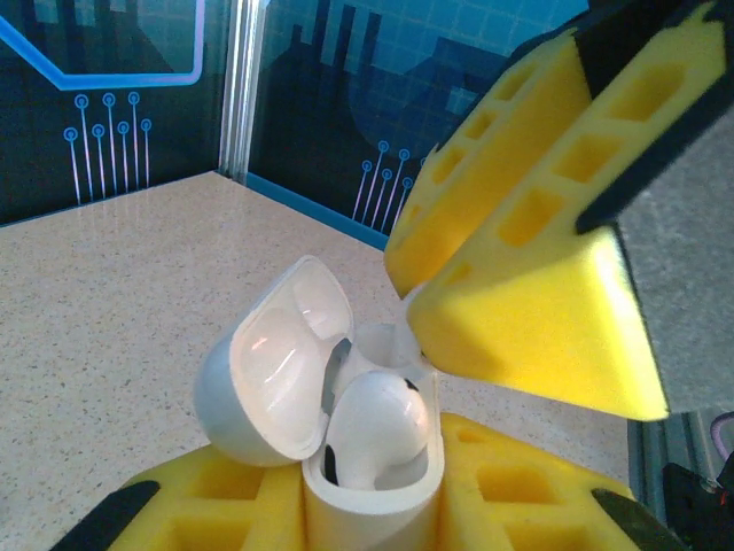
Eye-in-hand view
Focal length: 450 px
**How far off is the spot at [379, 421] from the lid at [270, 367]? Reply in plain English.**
The lid at [270, 367] and the spot at [379, 421] are 0.7 inches apart.

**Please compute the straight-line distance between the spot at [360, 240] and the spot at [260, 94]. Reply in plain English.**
From the spot at [360, 240] to the spot at [260, 94] it is 11.9 inches.

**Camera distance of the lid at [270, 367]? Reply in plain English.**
From the viewpoint of this photo, the lid at [270, 367] is 2.6 inches away.

